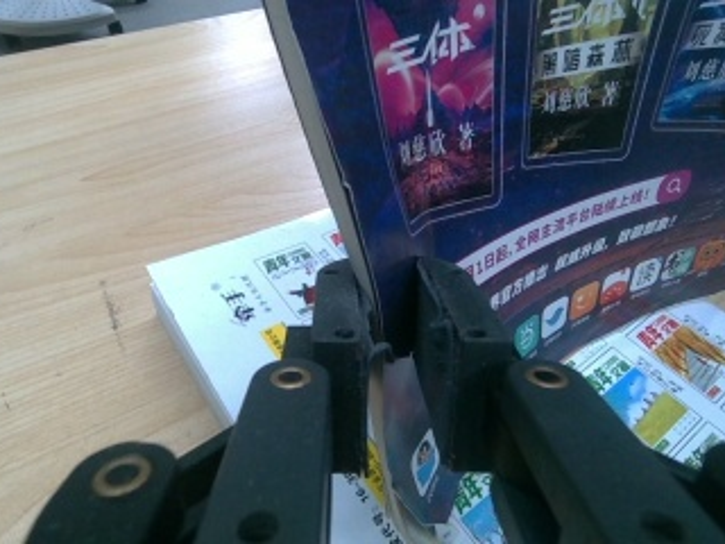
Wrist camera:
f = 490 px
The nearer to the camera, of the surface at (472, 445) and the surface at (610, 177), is the surface at (472, 445).
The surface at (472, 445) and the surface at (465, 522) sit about 0.07 m from each other.
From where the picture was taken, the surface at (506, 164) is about 0.12 m away.
